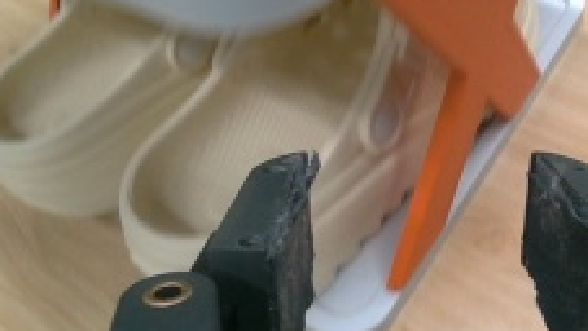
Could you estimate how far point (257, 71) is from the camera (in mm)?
262

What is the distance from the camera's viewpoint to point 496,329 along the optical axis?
0.717 ft

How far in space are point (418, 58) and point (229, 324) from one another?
158mm

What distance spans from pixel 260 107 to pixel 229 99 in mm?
15

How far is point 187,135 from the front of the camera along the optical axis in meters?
0.24

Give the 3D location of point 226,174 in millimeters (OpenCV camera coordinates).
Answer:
(-27, 4, 245)

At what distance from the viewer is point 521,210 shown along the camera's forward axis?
249mm

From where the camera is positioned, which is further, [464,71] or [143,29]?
[143,29]

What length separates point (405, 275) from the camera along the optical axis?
22.1 centimetres

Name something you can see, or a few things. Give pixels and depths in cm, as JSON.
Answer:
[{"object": "orange support", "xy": [449, 140], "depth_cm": 19.9}]

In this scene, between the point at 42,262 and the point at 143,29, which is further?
the point at 143,29

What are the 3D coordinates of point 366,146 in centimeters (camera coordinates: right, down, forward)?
(2.8, -0.7, 21.1)

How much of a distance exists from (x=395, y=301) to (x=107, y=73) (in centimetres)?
19.1

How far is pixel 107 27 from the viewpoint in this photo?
31.1 cm

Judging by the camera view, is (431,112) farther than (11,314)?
No

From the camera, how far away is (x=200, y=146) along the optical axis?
24.8 centimetres

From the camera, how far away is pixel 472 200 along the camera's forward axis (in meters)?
0.26

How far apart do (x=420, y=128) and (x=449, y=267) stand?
2.48 inches
